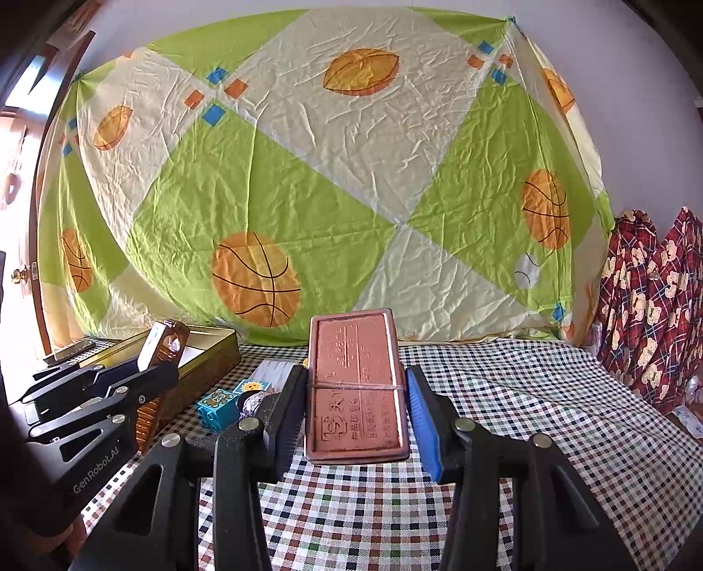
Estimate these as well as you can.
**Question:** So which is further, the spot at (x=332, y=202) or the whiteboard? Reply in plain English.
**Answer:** The camera can't see the whiteboard from here.

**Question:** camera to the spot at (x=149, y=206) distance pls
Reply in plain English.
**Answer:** The spot at (x=149, y=206) is at a depth of 14.6 inches.

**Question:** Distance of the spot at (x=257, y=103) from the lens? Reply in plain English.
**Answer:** Relative to the camera, the spot at (x=257, y=103) sits at a depth of 13.7 inches.

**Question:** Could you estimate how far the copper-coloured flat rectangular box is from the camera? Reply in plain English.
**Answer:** In this image, the depth of the copper-coloured flat rectangular box is roughly 4.2 inches.

